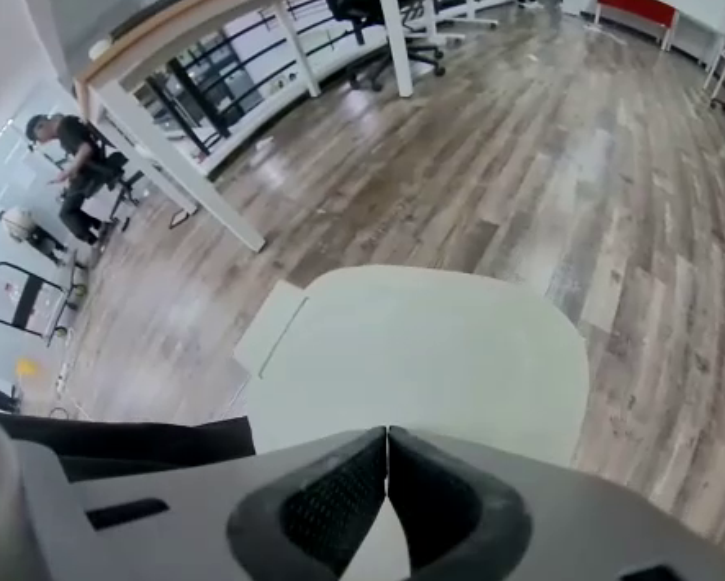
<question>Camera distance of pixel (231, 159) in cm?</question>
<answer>137.7 cm</answer>
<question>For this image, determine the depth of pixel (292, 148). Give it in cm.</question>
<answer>120.6 cm</answer>
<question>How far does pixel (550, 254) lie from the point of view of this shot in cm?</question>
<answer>58.4 cm</answer>
